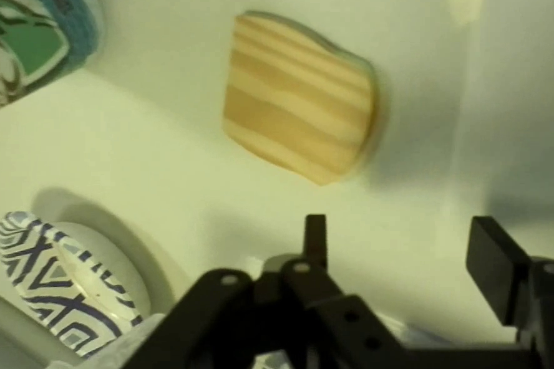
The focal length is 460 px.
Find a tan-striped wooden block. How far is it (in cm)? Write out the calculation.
Pixel: (297, 103)
Endpoints: (229, 67), (375, 135)
Size in the image = √((375 - 229)² + (135 - 67)²) = 161 px
Actual size ≈ 7.3 cm
Distance = focal length · actual size / size in the image = 460 · 7.3 / 161 = 20.9 cm
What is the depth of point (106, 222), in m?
0.33
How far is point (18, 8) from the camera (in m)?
0.19
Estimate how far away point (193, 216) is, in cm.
28.2
